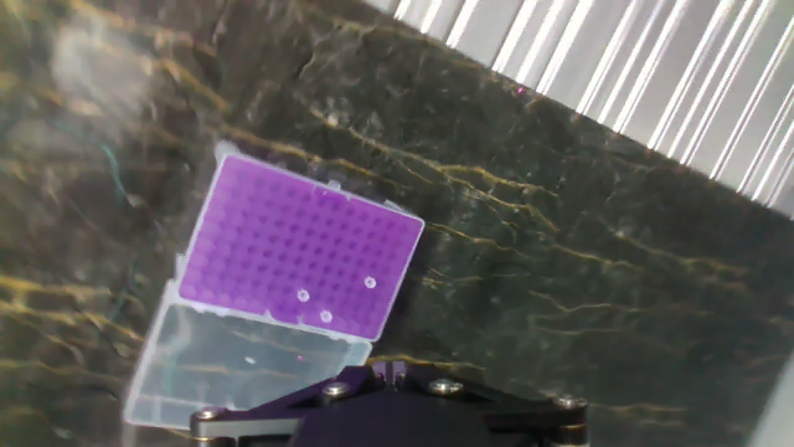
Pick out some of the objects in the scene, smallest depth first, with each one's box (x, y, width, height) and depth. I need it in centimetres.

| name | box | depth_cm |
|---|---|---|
| purple PCR tube rack | [179, 153, 245, 187] | 29.9 |
| corrugated metal panel | [370, 0, 424, 214] | 44.2 |

